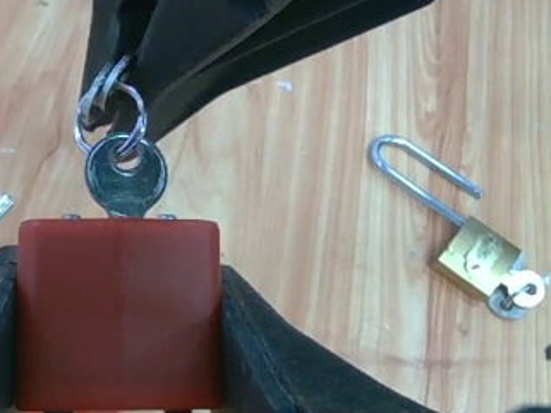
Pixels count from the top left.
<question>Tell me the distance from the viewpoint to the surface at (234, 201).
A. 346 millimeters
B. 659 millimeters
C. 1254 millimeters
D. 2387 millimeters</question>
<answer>A. 346 millimeters</answer>
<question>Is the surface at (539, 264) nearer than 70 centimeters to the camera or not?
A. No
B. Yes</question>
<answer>B. Yes</answer>
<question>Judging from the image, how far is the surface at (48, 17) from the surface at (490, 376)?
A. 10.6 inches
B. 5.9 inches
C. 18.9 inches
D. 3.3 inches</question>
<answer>A. 10.6 inches</answer>
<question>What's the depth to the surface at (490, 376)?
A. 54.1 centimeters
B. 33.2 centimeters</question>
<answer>B. 33.2 centimeters</answer>
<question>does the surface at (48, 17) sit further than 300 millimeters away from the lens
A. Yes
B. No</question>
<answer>A. Yes</answer>
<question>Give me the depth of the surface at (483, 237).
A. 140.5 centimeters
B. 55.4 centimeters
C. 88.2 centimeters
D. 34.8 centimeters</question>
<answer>D. 34.8 centimeters</answer>
